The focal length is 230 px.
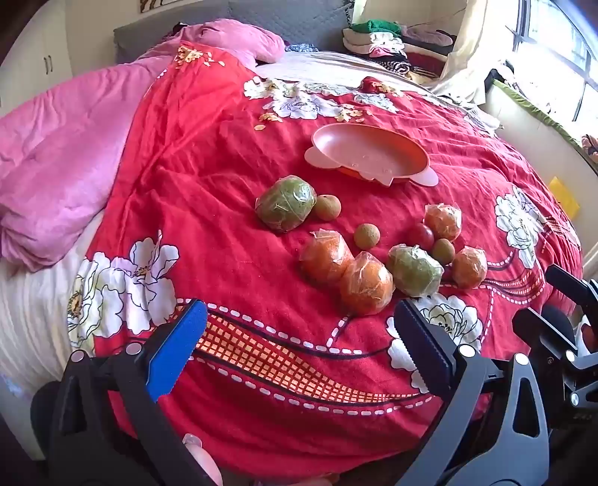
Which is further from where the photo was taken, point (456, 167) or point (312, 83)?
point (312, 83)

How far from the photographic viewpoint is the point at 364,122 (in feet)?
1.125

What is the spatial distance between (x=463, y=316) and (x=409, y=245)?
0.086 meters

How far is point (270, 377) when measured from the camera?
0.427ft

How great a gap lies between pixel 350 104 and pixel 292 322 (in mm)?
455

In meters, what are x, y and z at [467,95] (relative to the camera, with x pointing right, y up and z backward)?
(1.362, 1.158, -1.196)

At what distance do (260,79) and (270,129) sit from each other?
329 millimetres

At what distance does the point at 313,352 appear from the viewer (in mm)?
139

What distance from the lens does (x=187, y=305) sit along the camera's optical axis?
99 mm

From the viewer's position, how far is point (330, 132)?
29.9cm

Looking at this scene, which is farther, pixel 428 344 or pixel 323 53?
pixel 323 53

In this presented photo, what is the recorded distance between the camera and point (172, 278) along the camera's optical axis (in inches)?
6.35

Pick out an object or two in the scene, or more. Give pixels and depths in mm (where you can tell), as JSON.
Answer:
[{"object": "pink blanket", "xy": [56, 168]}, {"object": "red bedspread", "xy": [224, 187], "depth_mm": 241}]

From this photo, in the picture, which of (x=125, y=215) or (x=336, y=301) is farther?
(x=125, y=215)

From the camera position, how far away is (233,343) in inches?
5.51

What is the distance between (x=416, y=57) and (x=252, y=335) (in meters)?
2.054

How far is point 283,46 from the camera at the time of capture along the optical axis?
32.93 inches

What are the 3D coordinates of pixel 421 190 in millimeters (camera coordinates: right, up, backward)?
(147, 58, -244)
